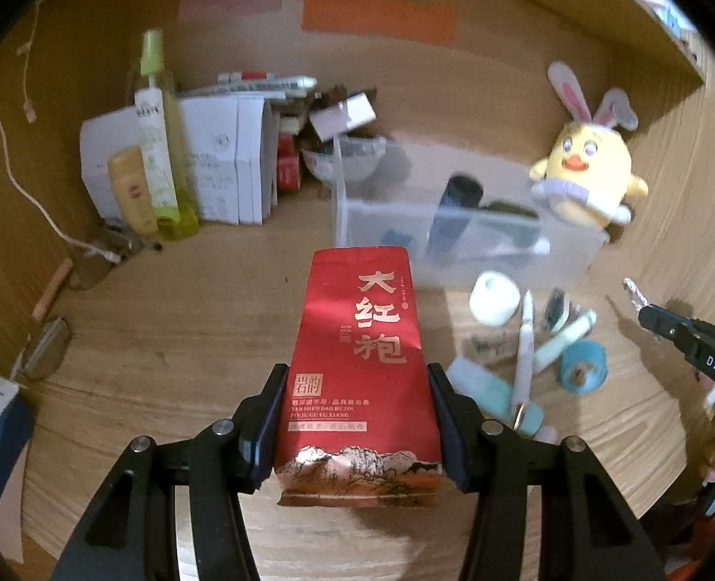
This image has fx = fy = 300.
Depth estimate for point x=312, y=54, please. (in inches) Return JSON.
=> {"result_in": 11.5}
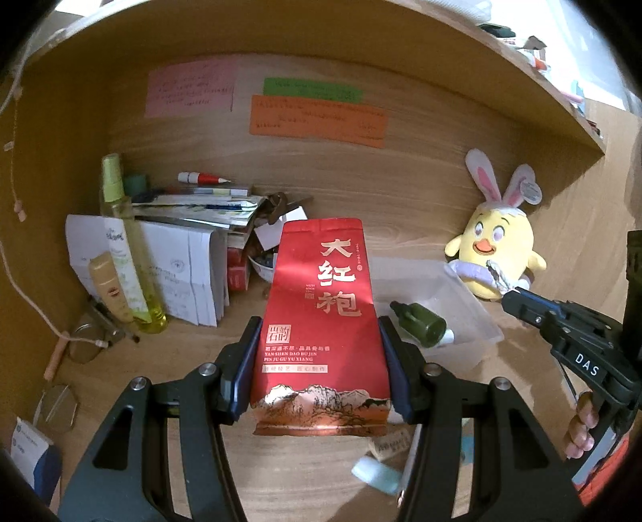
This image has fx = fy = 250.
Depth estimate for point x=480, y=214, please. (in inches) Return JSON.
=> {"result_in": 14.8}
